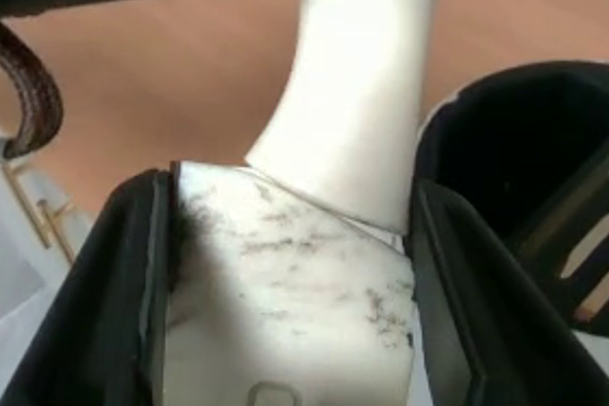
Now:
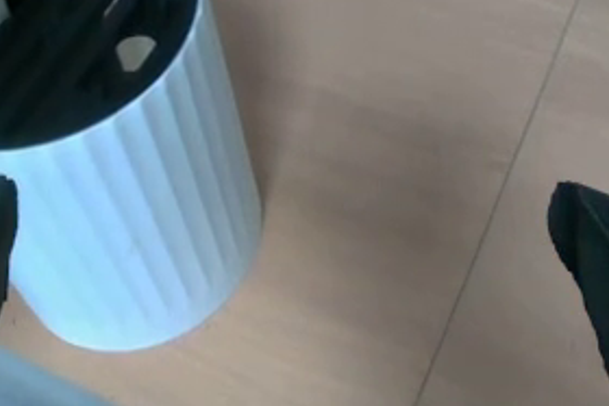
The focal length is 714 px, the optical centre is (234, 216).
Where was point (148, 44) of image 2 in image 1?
out of view
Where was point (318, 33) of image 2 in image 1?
out of view
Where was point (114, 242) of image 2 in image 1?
out of view
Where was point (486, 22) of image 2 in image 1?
out of view
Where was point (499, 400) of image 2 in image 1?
out of view
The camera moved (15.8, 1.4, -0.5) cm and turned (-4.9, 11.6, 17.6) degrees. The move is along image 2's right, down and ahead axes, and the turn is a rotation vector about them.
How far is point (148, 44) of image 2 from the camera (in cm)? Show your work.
Same point in image 1: out of view, so can't triangulate
Depth by eye: about 29.2 cm
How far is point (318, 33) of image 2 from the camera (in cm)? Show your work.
Same point in image 1: out of view, so can't triangulate
Depth by eye: about 55.7 cm
